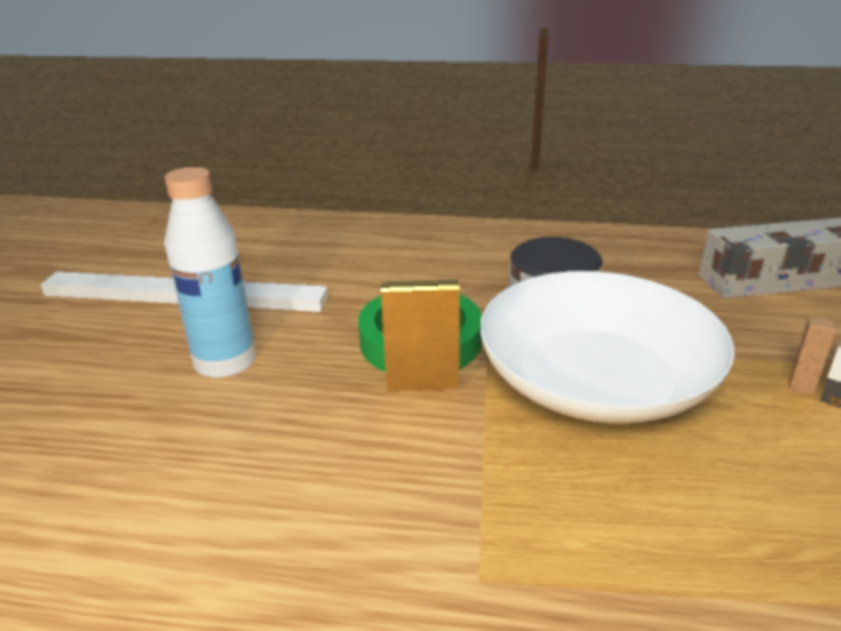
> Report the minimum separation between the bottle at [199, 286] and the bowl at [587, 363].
18.4 centimetres
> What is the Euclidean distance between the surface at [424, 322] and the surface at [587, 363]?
13.7 centimetres
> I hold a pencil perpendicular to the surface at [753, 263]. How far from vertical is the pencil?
90°
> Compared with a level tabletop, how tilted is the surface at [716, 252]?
90°
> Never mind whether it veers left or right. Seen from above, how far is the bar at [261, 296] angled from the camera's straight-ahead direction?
81°
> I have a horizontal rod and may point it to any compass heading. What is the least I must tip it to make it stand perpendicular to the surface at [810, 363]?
0°
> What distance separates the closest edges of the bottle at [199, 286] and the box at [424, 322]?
11.5 centimetres
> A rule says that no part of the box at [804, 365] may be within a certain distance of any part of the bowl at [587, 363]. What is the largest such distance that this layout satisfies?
5.1 centimetres
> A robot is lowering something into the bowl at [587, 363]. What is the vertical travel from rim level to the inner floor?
3.8 centimetres
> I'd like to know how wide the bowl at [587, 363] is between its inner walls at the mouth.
17.7 centimetres
